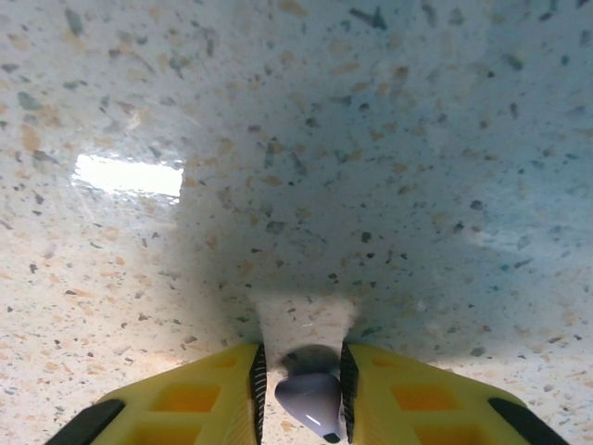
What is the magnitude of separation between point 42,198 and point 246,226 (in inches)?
1.52

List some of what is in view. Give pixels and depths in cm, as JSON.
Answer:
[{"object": "lilac earbud", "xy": [310, 403], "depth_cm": 8.6}]

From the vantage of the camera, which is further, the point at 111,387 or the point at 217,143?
the point at 111,387

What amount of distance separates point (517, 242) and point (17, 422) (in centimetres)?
14.9

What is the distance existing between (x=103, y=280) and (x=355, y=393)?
0.06 metres

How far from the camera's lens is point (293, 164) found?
2.48 inches

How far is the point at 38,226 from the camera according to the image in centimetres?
7.1

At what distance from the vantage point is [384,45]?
5.2cm

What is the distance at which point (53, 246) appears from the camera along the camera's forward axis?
74mm

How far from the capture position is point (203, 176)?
6.5 centimetres

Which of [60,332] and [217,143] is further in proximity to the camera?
[60,332]

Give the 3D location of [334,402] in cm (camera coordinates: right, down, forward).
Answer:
(0.9, 4.3, 8.7)

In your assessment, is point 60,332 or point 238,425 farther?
point 60,332

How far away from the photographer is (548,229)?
70 mm

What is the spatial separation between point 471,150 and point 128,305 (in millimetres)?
78

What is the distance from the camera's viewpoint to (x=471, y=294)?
7.9cm

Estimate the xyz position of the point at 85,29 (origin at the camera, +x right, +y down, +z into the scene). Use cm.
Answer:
(-3.1, -2.8, 5.2)

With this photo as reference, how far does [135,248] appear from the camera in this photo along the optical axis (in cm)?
7.4
